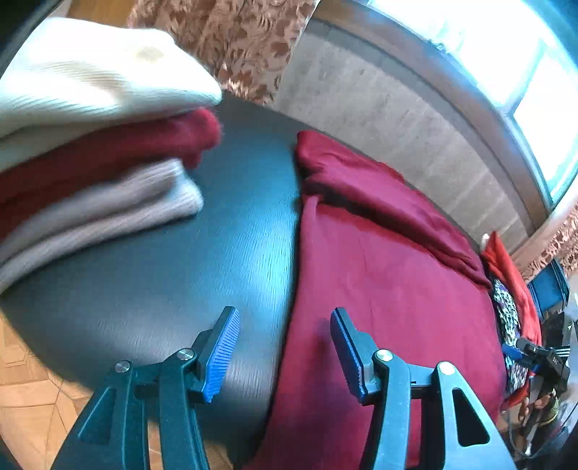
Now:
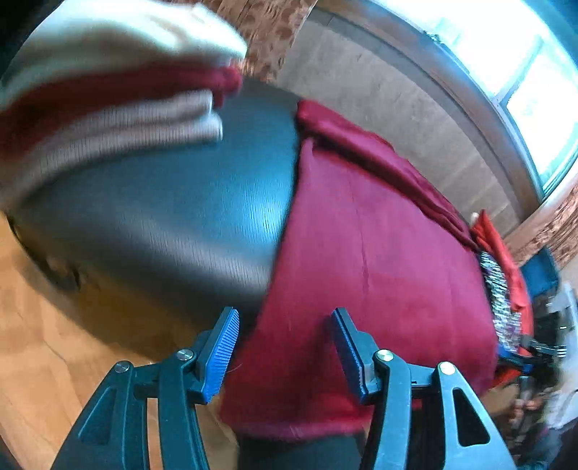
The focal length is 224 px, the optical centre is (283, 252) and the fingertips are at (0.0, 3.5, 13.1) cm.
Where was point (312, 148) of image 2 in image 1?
[315, 206]
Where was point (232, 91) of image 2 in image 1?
[210, 147]
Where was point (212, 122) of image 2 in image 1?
[185, 194]
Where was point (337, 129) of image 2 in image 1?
[342, 174]
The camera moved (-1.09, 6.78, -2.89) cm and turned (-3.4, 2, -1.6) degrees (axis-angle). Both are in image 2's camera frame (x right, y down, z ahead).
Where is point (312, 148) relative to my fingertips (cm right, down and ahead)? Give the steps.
Same point in image 1: (315, 206)
Lens distortion: too large to triangulate
Depth ≈ 24.9 cm
Right of the camera ≈ 3.6 cm
Down from the camera ≈ -12.6 cm
From the fingertips = (right, down, depth) - fingertips = (3.6, -12.6, 24.9) - (0.0, 3.5, 13.1) = (3.6, -16.1, 11.8) cm
Between the fingers? no
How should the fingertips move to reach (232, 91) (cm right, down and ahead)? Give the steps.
Same point in image 1: (210, 147)
Lens distortion: too large to triangulate
Depth ≈ 17.9 cm
Right of the camera ≈ -5.1 cm
Down from the camera ≈ -16.3 cm
From the fingertips = (right, down, depth) - fingertips = (-5.1, -16.3, 17.9) - (0.0, 3.5, 13.1) = (-5.1, -19.8, 4.8) cm
Between the fingers? no
